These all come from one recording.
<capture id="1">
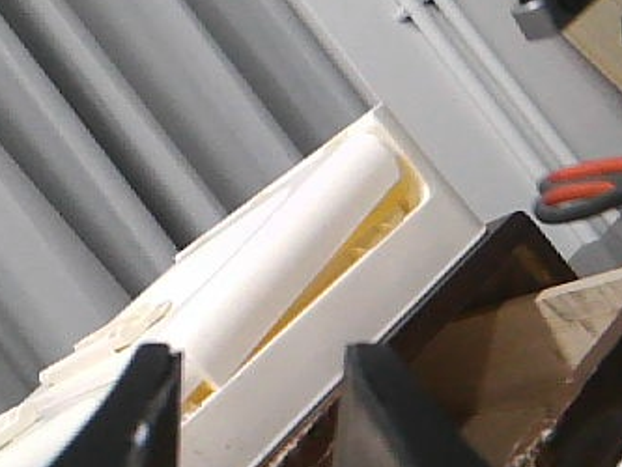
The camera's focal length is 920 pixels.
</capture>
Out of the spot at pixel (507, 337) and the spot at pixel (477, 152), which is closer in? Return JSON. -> {"result": "spot at pixel (507, 337)"}
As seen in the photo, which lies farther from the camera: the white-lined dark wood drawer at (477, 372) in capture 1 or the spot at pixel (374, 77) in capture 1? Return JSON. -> {"result": "spot at pixel (374, 77) in capture 1"}
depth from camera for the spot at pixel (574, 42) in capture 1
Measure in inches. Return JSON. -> {"result_in": 46.4}
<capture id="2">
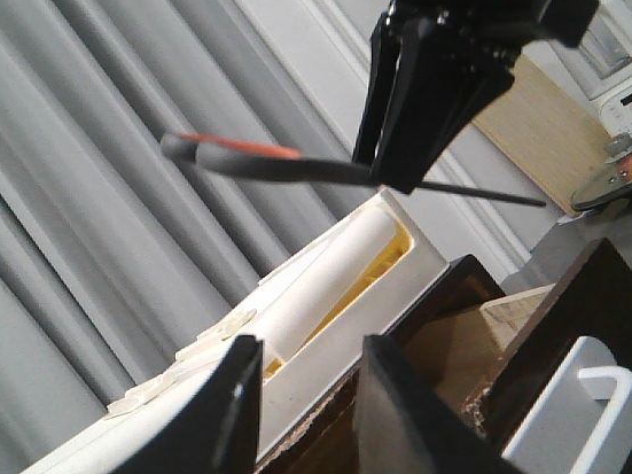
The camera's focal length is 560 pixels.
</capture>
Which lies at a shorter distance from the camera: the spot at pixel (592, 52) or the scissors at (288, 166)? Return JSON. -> {"result": "scissors at (288, 166)"}
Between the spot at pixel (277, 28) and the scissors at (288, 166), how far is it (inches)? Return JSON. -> {"result_in": 35.7}
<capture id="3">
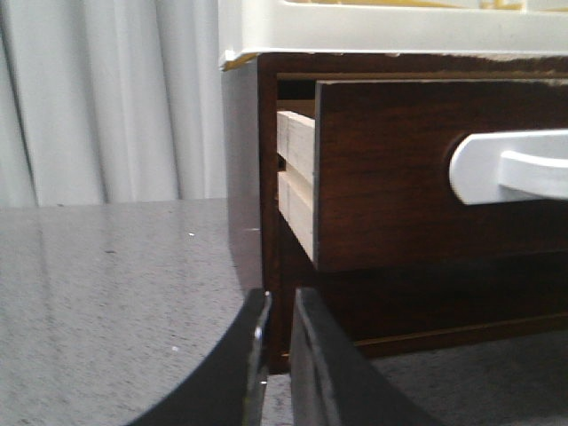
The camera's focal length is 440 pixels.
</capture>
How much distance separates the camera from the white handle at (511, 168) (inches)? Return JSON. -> {"result_in": 7.1}
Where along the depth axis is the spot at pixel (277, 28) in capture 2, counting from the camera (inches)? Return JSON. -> {"result_in": 41.8}
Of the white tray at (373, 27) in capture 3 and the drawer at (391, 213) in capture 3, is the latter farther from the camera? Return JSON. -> {"result": false}
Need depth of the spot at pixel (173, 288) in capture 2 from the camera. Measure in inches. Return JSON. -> {"result_in": 32.4}
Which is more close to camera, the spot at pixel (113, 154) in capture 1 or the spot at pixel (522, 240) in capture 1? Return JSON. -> {"result": "spot at pixel (522, 240) in capture 1"}
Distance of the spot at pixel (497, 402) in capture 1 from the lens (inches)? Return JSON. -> {"result_in": 16.6}
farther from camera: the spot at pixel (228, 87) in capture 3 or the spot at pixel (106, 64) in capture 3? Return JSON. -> {"result": "spot at pixel (106, 64) in capture 3"}
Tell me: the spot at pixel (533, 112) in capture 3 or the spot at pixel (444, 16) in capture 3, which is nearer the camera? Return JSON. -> {"result": "spot at pixel (533, 112) in capture 3"}
